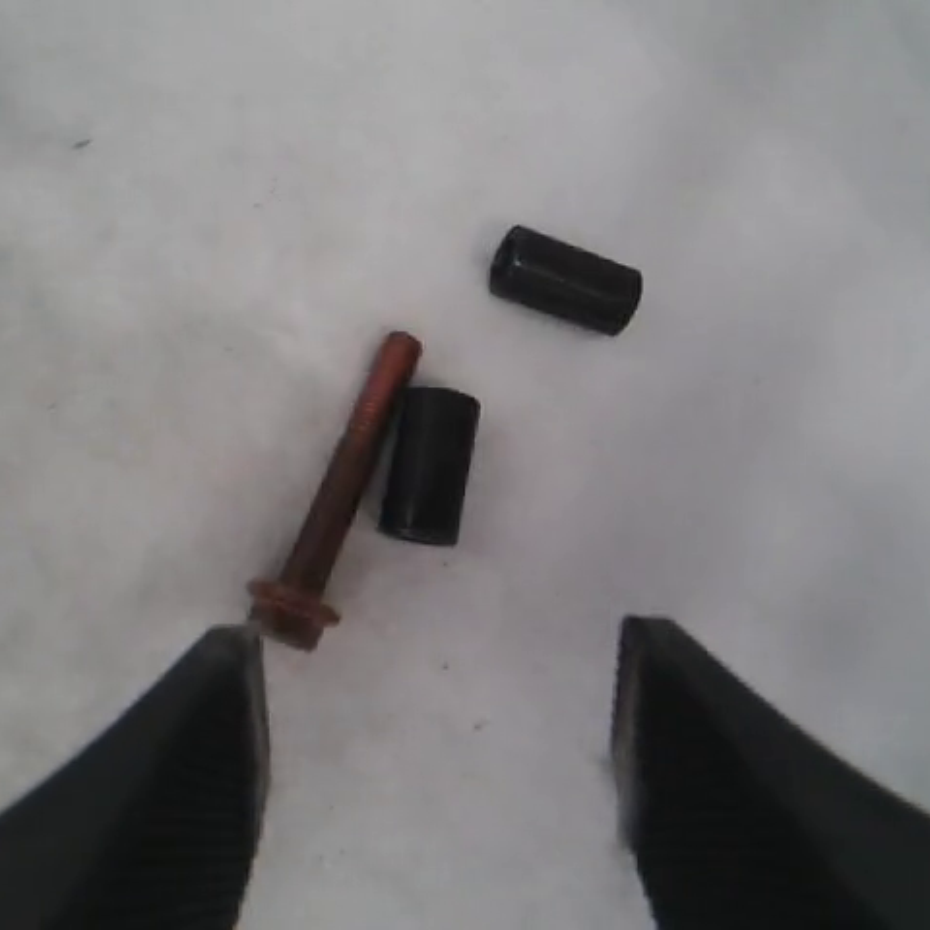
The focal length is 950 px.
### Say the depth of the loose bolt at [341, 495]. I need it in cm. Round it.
approximately 19 centimetres

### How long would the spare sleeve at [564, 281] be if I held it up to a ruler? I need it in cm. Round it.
approximately 3 centimetres

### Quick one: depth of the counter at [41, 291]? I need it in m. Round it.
approximately 0.18 metres

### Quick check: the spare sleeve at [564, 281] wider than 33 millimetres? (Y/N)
N

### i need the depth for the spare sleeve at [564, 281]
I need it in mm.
approximately 205 millimetres

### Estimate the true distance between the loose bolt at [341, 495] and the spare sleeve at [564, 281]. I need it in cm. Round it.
approximately 7 centimetres

